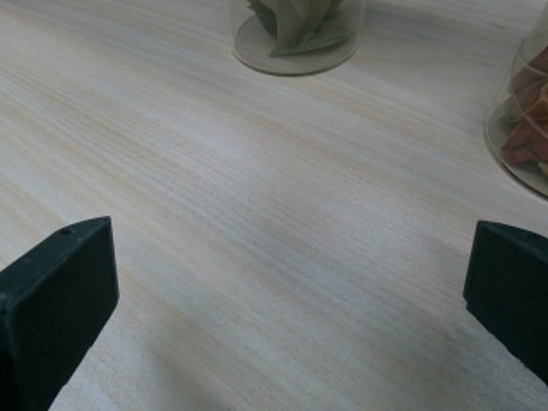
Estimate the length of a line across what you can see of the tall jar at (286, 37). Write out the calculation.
Actual size ≈ 5.8 cm
Edge pixels: (233, 37), (358, 37)
Size in the image = 358 − 233 = 125 px
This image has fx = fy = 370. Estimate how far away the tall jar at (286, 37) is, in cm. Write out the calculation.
Depth = focal length × actual size ÷ size in the image = 370 × 5.8 ÷ 125 = 17.2 cm
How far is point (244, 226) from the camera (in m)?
0.127
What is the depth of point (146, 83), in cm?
17.6
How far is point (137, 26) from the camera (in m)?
0.205
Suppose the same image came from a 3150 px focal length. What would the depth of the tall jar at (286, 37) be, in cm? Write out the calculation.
Depth = focal length × actual size ÷ size in the image = 3150 × 5.8 ÷ 125 = 146.2 cm
